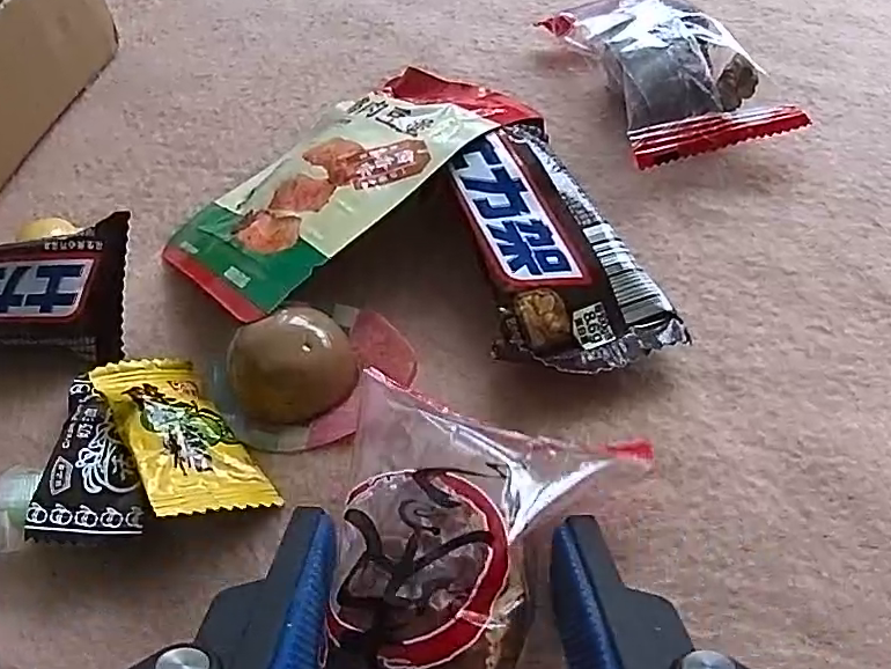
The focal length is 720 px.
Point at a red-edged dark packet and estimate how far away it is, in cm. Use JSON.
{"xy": [56, 291], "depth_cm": 16.6}
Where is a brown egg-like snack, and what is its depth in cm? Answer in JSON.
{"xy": [293, 364], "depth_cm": 14.5}
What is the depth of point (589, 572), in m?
0.097
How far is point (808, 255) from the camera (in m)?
0.158
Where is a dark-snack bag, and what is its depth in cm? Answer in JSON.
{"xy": [454, 505], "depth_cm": 10.7}
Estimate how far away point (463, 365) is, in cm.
15.5
